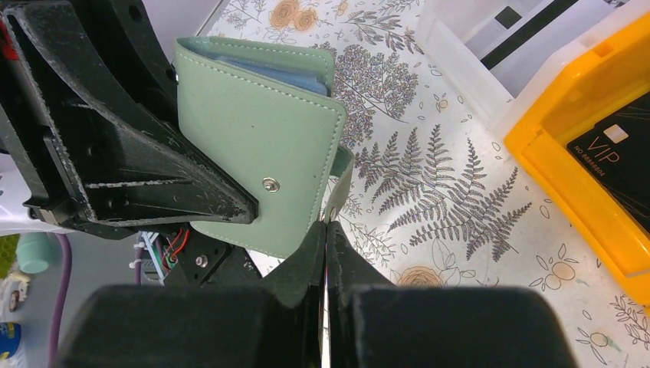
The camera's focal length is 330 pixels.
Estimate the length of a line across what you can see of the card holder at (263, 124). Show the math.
True size ≈ 11.1 cm
Opposite edges: (260, 43), (273, 254)
Size in the image = √((273 - 260)² + (254 - 43)²) = 211 px
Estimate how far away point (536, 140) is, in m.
0.205
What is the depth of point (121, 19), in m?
0.154
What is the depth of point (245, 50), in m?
0.145
